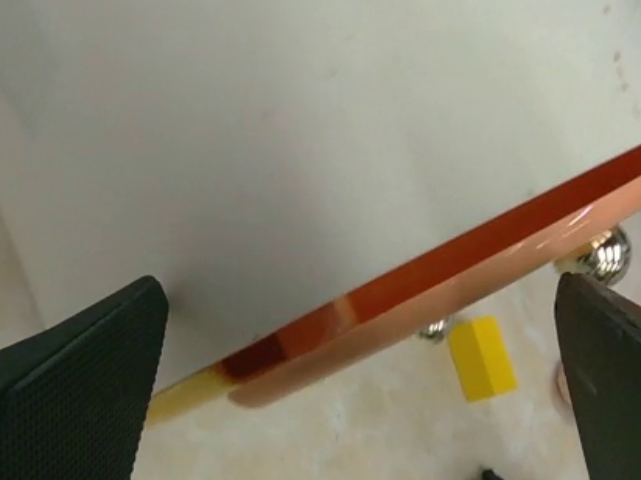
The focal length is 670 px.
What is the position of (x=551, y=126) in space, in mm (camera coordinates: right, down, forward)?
(50, -25, 141)

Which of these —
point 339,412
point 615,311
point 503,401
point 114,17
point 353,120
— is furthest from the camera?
point 503,401

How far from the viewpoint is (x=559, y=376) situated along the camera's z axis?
50.2 centimetres

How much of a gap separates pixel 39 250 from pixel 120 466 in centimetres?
9.8

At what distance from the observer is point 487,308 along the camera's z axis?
48.4 cm

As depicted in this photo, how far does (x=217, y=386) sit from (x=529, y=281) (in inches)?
16.09

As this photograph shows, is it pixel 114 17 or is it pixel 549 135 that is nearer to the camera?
pixel 549 135

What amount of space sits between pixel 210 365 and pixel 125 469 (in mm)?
35

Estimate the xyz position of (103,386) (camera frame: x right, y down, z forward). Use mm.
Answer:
(-36, 24, 115)

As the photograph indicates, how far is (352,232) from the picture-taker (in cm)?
13.8

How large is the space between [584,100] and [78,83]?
123 millimetres

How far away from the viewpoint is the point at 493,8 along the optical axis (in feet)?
0.48

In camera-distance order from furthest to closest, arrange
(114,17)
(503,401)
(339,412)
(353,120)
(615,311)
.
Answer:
(503,401) → (339,412) → (114,17) → (353,120) → (615,311)

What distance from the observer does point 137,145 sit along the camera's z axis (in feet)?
0.53

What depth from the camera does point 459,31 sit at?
143mm

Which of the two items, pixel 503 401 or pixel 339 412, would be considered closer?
pixel 339 412

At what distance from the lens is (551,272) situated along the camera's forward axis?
544 millimetres

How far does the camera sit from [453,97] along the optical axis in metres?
0.14

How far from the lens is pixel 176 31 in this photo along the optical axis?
0.504 ft

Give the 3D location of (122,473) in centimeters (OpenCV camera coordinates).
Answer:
(-3.5, 4.1, 12.4)

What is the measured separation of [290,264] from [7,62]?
0.11 metres

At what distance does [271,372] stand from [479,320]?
0.31 metres

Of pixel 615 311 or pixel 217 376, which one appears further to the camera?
pixel 217 376
